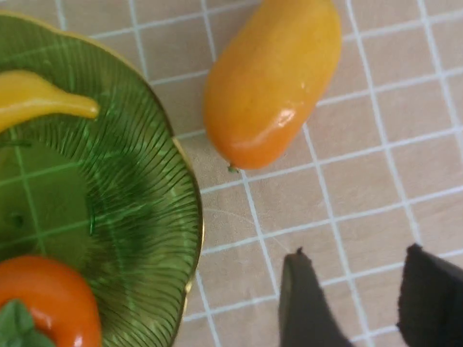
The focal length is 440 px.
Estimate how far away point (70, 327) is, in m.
0.23
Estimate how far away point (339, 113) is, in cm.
31.3
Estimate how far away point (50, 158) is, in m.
0.30
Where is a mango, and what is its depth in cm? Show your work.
Position in the image: (270, 82)
Edge pixels: (226, 48), (314, 108)
Size in the image = sqrt((314 - 226)^2 + (108 - 48)^2) = 107 px
Physical size ≈ 6.8 cm
Distance from the camera = focal length * physical size / size in the image = 440 * 6.8 / 107 = 28.0 cm
